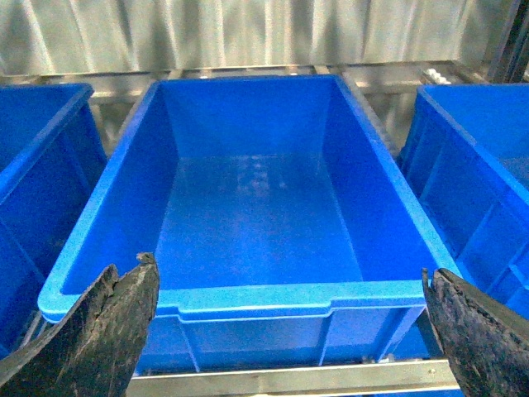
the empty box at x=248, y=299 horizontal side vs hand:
Left
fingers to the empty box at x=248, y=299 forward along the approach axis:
0.112 m
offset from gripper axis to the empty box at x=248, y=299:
Left 0.021 m / down 0.128 m
